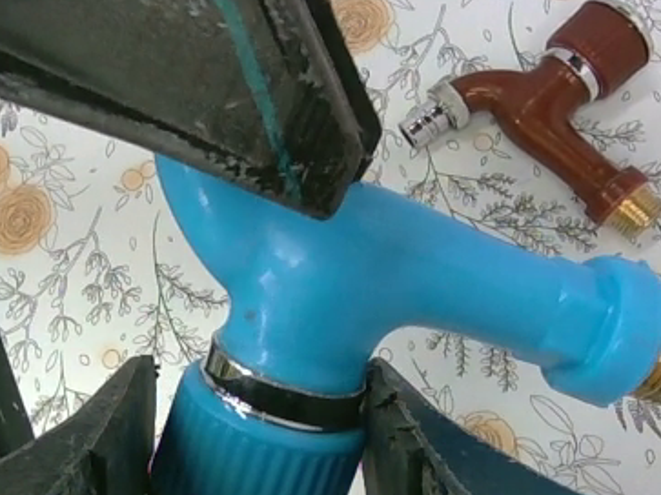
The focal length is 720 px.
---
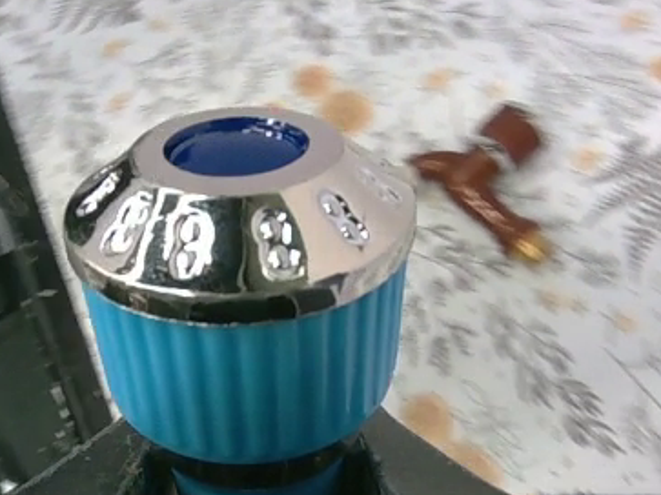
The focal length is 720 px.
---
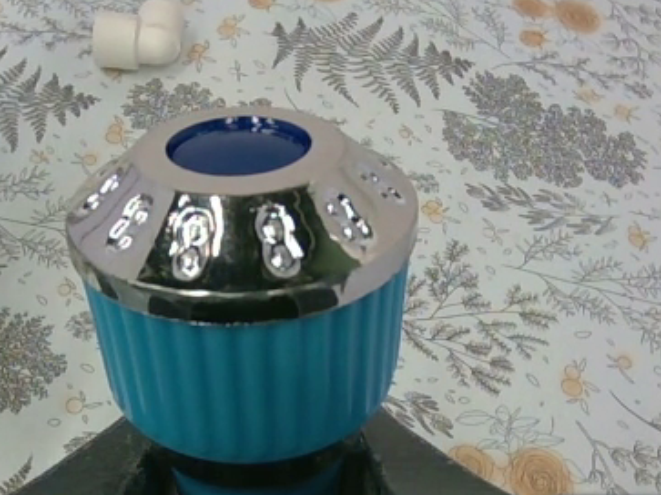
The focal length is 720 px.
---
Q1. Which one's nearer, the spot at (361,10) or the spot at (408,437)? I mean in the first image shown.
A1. spot at (408,437)

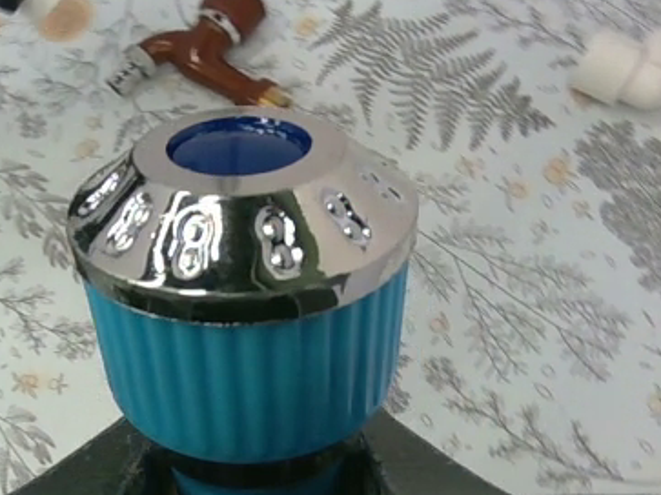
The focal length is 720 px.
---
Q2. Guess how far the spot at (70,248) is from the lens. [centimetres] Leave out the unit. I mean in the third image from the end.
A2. 8.6

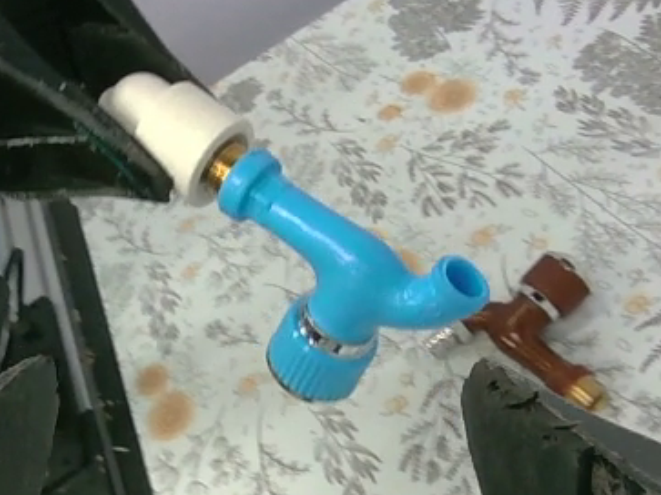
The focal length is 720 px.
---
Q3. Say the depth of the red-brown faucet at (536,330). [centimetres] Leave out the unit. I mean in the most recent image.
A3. 45.1

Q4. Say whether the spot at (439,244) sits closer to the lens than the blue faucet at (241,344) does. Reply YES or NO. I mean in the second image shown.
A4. NO

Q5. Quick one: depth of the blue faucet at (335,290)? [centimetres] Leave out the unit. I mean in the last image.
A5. 24.7

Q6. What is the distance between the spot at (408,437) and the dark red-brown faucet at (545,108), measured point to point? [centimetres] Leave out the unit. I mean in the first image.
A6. 24.8

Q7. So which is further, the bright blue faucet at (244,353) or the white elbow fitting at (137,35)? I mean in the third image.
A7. white elbow fitting

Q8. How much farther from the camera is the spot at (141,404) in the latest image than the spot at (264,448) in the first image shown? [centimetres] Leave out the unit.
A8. 43.1

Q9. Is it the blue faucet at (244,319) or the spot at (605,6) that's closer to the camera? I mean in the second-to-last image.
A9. blue faucet at (244,319)

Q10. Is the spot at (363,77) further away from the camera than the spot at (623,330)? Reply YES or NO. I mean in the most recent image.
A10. YES

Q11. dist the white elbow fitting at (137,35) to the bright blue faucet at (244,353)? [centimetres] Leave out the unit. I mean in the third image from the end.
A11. 45.0

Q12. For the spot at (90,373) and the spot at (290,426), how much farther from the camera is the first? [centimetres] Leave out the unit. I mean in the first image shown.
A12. 20.9

